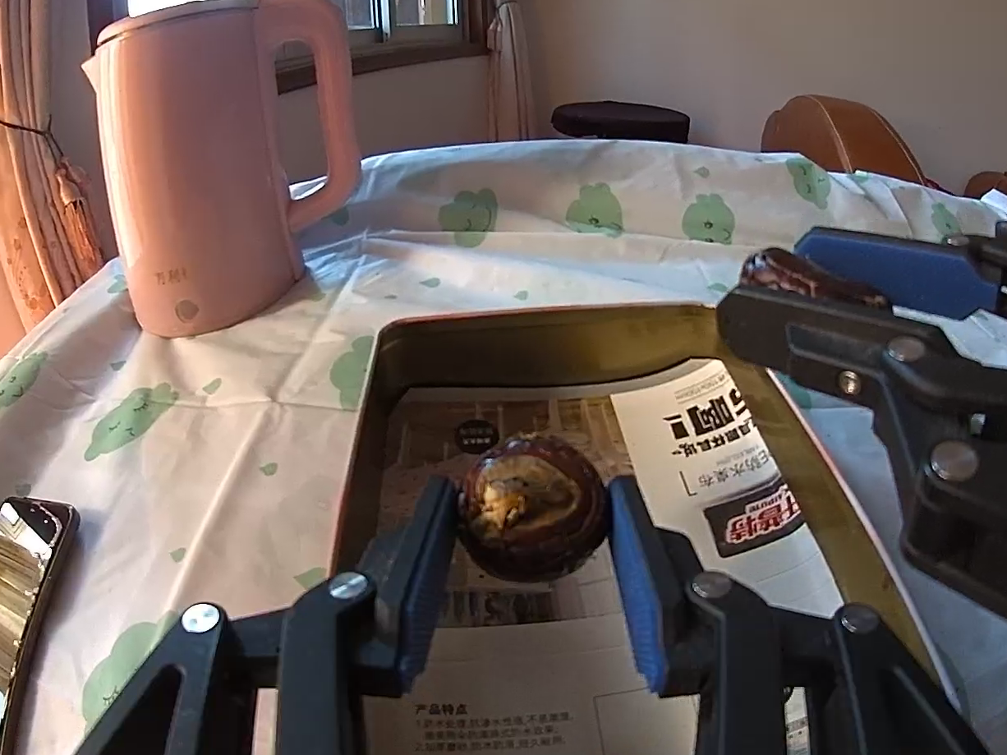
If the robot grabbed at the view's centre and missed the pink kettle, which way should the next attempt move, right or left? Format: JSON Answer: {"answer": "left"}
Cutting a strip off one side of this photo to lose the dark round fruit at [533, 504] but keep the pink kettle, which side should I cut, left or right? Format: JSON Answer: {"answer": "right"}
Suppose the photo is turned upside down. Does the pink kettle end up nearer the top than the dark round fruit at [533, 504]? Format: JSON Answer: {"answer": "no"}
